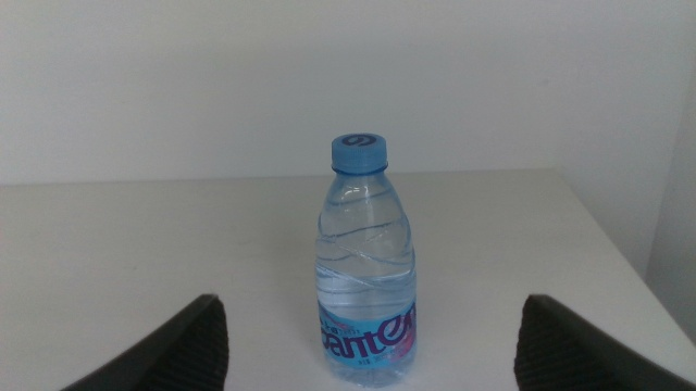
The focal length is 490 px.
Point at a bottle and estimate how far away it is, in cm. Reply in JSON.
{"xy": [365, 255], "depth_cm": 27.3}
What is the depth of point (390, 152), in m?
0.63
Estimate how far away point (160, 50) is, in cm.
58.2
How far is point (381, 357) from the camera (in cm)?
30.0
